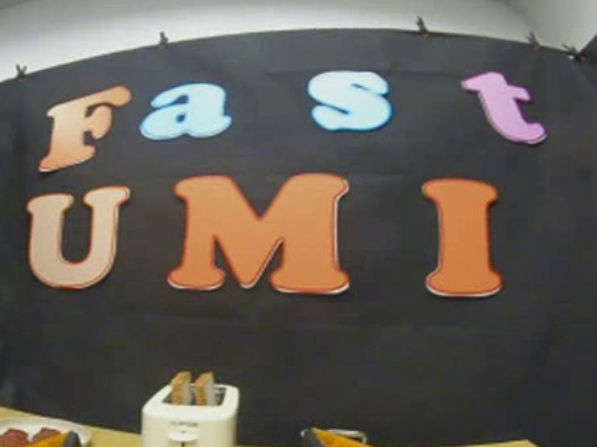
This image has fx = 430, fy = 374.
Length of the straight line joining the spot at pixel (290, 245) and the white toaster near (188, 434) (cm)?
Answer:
About 46 centimetres.
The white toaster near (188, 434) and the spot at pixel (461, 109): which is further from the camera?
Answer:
It's the spot at pixel (461, 109).
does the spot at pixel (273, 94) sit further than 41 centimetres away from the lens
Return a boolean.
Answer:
true
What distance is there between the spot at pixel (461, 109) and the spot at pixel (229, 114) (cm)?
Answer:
Just about 52 centimetres.
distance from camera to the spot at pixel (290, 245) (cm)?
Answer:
83 centimetres from the camera.
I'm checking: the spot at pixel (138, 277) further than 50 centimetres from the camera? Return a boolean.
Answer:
true
